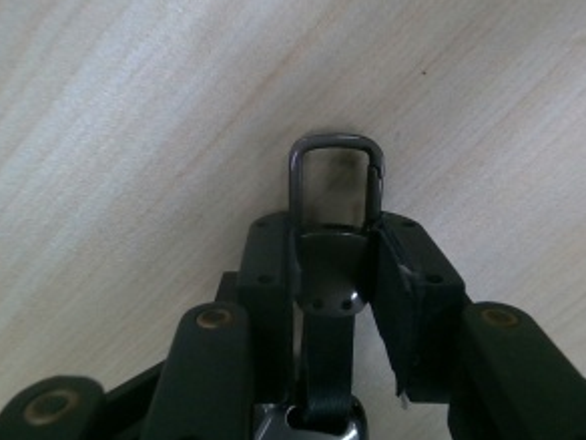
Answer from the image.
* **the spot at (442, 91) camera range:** 10.3 cm
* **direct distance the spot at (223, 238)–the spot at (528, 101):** 8.2 cm
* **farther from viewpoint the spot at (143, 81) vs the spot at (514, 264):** the spot at (514, 264)
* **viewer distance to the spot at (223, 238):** 10.8 cm
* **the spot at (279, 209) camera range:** 10.5 cm
